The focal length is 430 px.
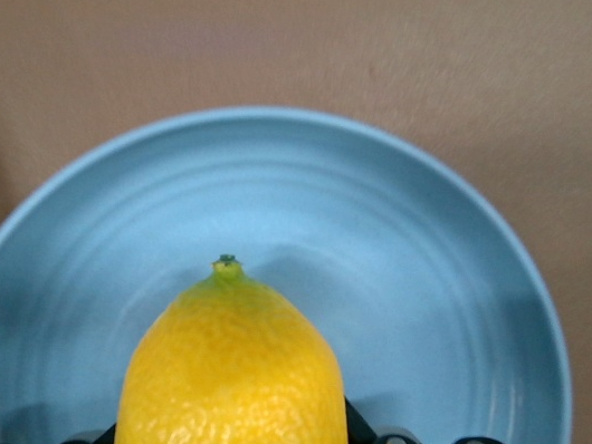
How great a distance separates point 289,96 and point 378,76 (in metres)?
0.032

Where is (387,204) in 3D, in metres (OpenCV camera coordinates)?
(0.029, -0.006, 0.142)

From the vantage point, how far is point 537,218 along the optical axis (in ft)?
0.532

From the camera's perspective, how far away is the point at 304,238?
0.145 metres

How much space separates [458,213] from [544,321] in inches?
1.73

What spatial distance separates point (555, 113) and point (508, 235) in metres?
0.057

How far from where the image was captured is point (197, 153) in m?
0.132

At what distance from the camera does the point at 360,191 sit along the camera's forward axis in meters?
0.141

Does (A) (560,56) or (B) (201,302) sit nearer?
(B) (201,302)

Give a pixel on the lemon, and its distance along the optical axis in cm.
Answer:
(232, 398), 9.0 cm

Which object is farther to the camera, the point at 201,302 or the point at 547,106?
the point at 547,106

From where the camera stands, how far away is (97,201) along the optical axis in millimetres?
128

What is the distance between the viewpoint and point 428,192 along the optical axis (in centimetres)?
13.9

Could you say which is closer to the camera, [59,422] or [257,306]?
[257,306]

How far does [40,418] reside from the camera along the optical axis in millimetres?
131

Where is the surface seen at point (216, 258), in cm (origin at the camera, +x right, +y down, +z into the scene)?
(-2.7, 1.2, 14.3)

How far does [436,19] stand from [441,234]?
77 millimetres

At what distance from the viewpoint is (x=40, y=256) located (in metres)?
0.124
